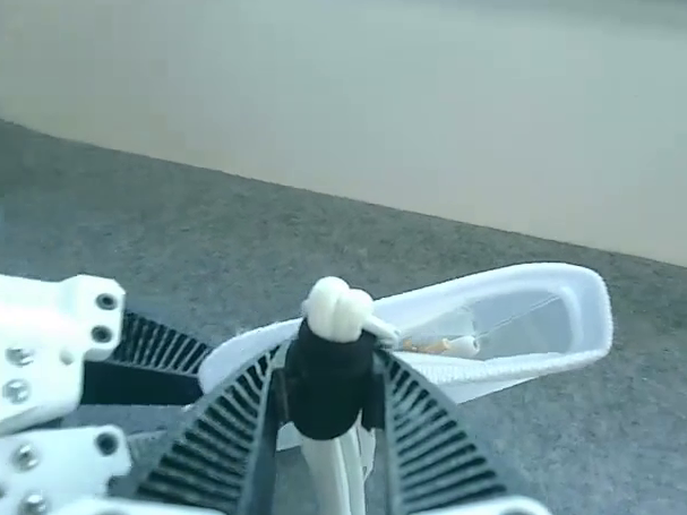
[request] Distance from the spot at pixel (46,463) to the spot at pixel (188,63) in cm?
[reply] 51.8
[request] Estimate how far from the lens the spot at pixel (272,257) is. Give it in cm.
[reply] 48.3
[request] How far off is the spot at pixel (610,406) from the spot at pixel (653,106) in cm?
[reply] 26.0
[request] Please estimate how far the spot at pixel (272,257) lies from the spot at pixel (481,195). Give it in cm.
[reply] 22.5
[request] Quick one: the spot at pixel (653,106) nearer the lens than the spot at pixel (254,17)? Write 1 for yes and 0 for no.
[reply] 1
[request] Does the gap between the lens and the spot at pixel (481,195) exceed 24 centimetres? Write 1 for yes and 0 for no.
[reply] 1
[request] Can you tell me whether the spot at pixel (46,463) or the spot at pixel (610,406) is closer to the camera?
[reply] spot at pixel (46,463)
